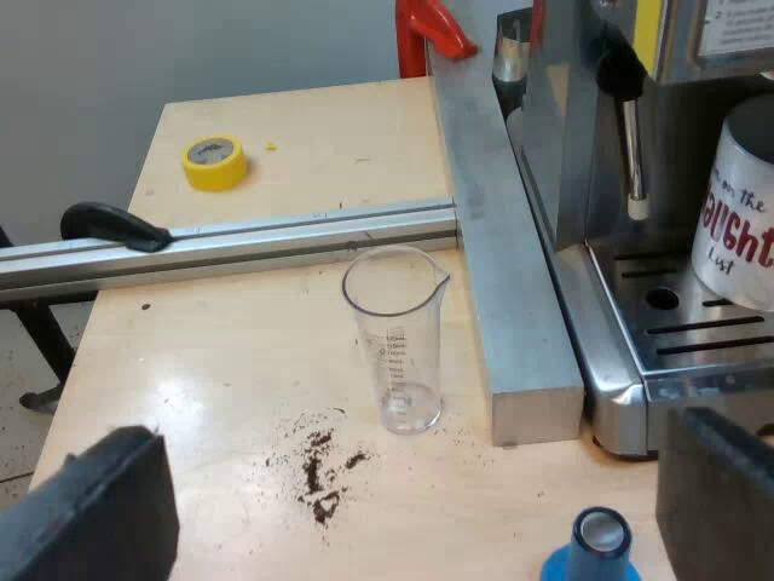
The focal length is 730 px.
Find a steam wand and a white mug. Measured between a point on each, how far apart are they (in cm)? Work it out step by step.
Steam wand: at (634, 156), depth ≈ 42.6 cm
White mug: at (740, 205), depth ≈ 38.5 cm
Difference in the image plane ≈ 5.4 cm
Depth difference = 42.6 - 38.5 = 4.1 cm
Straight-line distance = sqrt(difference in the image plane^2 + depth difference^2) = sqrt(5.4^2 + 4.1^2) = 6.8 cm
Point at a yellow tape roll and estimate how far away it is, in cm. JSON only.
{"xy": [213, 161], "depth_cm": 66.1}
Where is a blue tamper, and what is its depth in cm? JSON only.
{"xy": [595, 545], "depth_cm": 31.6}
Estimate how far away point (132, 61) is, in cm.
94.5
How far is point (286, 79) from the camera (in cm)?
95.3
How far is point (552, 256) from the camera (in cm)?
48.5
